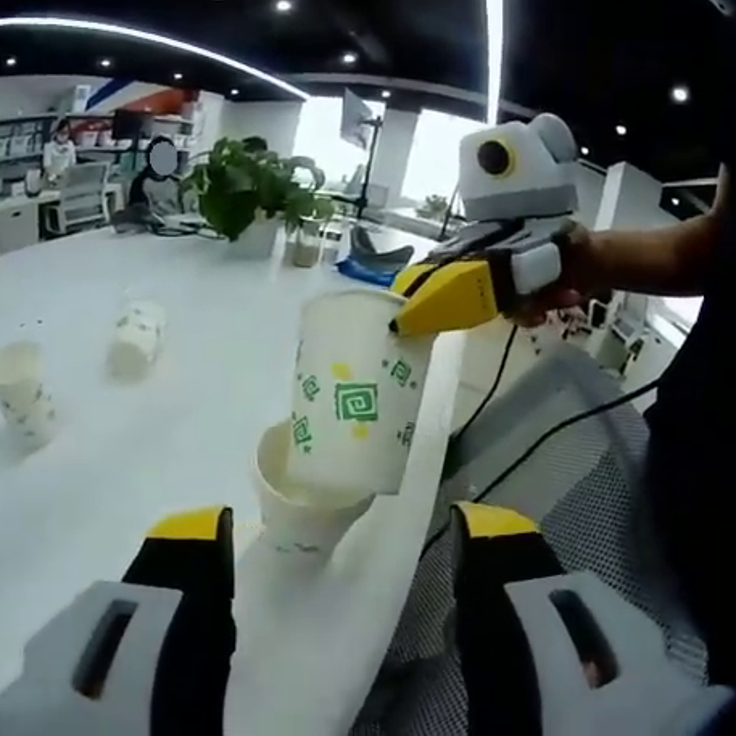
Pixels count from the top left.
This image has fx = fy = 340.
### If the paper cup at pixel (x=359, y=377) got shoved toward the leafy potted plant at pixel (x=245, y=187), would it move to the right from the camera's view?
no

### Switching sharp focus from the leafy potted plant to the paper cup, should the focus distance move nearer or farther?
nearer

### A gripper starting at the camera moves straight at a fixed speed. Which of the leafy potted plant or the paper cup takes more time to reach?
the leafy potted plant

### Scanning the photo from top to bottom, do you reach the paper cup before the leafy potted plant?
no

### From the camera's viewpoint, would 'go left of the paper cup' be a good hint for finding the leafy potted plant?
yes

